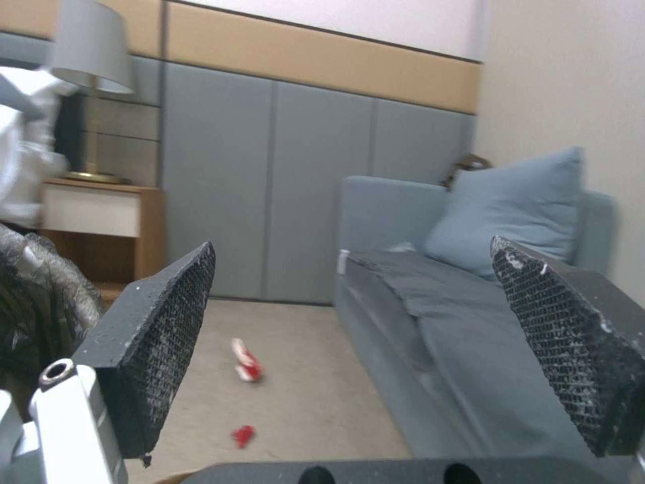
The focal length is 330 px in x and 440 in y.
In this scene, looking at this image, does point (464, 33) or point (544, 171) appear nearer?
point (544, 171)

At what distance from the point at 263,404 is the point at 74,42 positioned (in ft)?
4.566

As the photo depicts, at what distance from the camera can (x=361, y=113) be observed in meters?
1.764

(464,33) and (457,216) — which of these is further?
(464,33)

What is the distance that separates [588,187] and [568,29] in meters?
0.432

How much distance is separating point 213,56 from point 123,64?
40.6cm

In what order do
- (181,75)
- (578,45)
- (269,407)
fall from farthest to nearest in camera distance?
(181,75) > (578,45) > (269,407)

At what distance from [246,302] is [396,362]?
0.971 metres

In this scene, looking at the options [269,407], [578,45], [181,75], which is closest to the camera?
[269,407]

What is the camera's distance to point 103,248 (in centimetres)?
154.6

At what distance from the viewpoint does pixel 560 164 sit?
105.4cm

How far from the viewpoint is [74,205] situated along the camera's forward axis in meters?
1.298

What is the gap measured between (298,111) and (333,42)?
0.329 metres

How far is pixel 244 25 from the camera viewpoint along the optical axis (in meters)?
1.653

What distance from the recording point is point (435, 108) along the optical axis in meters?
1.808

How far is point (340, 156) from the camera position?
176.2 centimetres

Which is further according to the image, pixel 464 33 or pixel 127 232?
pixel 464 33

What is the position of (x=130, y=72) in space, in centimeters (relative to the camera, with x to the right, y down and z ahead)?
(-91.6, -60.1, 153.2)

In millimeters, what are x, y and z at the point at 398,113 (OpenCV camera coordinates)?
(407, -525, 1782)

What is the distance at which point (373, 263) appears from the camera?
1043mm

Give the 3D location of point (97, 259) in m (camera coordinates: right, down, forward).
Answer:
(-1.084, 0.062, 1.545)

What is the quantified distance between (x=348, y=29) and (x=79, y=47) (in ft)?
4.067

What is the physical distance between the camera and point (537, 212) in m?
1.065
